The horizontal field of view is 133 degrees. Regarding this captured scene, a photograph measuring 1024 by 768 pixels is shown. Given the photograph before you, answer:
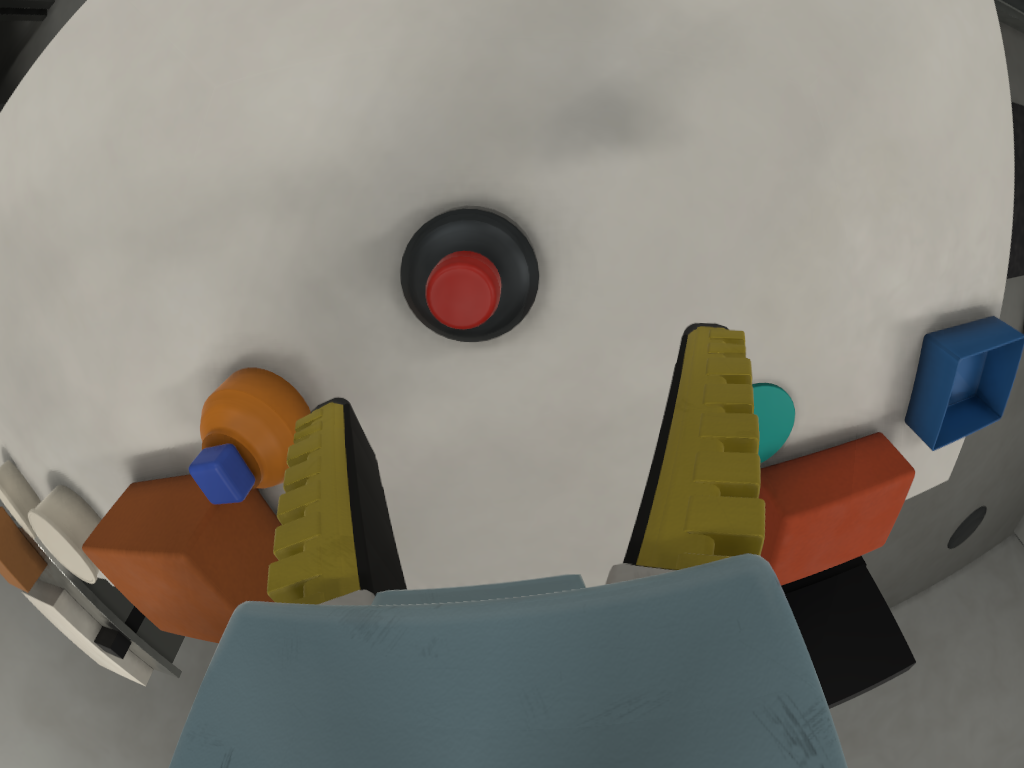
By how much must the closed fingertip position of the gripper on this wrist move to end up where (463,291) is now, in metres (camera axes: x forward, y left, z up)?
(0.123, 0.031, 0.061)

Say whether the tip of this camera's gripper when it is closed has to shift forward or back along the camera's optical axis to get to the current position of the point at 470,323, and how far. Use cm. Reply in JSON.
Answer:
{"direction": "forward", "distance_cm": 13.4}

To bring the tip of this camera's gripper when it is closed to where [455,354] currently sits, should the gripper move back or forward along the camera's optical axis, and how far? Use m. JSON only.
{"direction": "forward", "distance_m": 0.213}

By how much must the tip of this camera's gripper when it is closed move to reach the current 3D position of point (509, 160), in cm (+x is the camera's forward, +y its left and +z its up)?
(13.7, 0.3, 15.9)

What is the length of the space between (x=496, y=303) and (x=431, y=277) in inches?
1.71

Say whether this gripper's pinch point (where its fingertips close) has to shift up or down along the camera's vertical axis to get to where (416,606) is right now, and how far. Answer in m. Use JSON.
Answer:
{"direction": "down", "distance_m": 0.024}

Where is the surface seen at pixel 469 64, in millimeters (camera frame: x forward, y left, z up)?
(243, 29, 216)

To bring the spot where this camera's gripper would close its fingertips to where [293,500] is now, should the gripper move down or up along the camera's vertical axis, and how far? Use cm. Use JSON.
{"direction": "down", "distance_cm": 2.3}

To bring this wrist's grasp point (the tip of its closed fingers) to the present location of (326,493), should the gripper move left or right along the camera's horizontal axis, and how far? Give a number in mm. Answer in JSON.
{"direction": "left", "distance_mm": 44}

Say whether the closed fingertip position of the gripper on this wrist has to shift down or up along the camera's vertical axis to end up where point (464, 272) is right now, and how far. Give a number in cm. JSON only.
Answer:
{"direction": "up", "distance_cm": 7.2}

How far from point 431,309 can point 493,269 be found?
0.153ft

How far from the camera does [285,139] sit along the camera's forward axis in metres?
0.265

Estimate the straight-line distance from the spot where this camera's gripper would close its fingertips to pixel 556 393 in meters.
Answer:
0.232

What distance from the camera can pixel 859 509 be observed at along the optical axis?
0.337m

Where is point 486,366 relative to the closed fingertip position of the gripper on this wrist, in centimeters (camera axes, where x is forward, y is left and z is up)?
(21.7, 2.2, 1.9)

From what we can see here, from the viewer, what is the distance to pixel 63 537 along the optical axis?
1.407 ft

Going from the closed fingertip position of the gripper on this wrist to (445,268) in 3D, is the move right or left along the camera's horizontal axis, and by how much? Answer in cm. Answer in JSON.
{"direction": "left", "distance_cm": 4.1}

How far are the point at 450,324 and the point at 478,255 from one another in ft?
0.157

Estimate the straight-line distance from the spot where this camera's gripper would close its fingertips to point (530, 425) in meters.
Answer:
0.248

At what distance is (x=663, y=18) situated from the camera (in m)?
0.218
